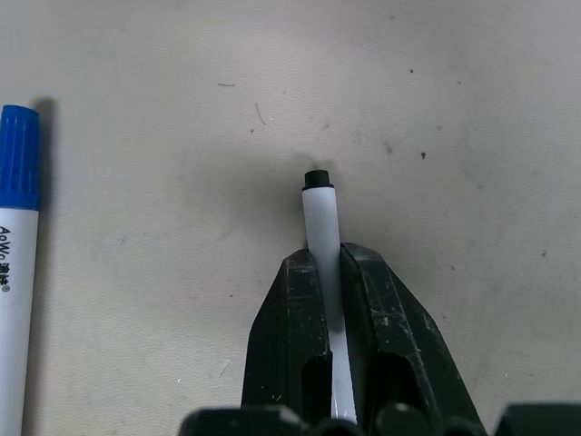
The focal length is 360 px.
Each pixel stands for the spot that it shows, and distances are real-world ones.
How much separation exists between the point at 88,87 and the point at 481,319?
0.143 metres

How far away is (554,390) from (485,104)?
88 mm

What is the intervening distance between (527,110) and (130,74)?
0.124 meters

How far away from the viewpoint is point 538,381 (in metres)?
0.105

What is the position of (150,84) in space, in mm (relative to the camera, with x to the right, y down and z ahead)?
(-45, -43, 114)

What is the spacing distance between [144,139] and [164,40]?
0.107ft

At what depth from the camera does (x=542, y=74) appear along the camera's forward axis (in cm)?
10.8

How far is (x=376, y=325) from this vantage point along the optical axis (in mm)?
66

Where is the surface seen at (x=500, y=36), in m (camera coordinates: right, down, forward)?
(0.064, -0.056, 0.109)

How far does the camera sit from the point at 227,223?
0.110 metres

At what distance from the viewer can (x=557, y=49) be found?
108mm

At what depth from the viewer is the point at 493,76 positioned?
108 millimetres

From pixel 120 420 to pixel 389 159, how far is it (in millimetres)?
116

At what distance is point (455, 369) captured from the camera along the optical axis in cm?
6.2

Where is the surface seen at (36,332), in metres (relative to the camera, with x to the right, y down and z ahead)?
(-0.082, 0.036, 0.114)

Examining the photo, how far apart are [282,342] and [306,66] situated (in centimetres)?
8.4

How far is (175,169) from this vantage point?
0.112 meters

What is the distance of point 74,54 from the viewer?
0.117 m
